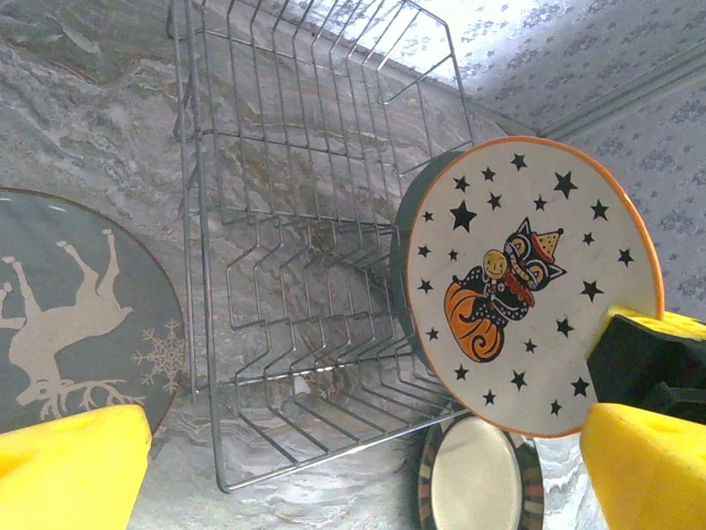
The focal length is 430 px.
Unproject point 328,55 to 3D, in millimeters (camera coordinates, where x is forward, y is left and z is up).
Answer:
(553, 39, 269)

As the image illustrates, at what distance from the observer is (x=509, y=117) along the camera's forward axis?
0.83m

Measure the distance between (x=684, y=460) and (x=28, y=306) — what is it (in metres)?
0.36

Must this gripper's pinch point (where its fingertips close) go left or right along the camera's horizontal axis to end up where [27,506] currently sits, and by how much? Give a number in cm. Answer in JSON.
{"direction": "left", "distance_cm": 4.9}

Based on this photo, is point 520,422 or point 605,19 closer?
point 520,422

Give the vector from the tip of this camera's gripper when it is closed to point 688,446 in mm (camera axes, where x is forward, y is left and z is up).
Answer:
(-24, -52, 6)

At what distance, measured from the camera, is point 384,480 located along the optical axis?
440 millimetres

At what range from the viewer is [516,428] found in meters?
0.32

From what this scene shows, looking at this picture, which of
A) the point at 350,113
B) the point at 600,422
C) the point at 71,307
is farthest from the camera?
the point at 350,113

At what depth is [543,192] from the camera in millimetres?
295

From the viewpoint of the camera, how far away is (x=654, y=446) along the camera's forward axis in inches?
2.79

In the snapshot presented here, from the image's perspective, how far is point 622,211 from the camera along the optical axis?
246 millimetres

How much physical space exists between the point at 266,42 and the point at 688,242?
28.80 inches

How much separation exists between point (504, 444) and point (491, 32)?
56.3 cm

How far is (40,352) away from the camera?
11.42 inches

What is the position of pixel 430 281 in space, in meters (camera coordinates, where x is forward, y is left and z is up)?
(0.398, -0.066, -0.014)

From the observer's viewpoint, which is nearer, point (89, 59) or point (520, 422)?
point (520, 422)

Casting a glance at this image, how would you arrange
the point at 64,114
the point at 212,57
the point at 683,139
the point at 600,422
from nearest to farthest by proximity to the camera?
1. the point at 600,422
2. the point at 64,114
3. the point at 212,57
4. the point at 683,139

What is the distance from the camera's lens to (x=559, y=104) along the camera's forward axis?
81.7 centimetres

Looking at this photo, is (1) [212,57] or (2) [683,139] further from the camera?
(2) [683,139]

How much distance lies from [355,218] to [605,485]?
1.432ft

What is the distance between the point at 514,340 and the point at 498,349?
0.059 ft

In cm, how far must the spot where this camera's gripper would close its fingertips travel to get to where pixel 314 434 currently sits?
34.1

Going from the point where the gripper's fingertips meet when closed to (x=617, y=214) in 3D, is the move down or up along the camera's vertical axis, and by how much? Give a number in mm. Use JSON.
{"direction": "up", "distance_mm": 65}

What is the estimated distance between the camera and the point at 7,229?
0.959 ft

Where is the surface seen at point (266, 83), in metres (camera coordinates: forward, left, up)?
(0.480, 0.102, 0.203)

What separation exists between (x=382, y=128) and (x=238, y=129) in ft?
0.70
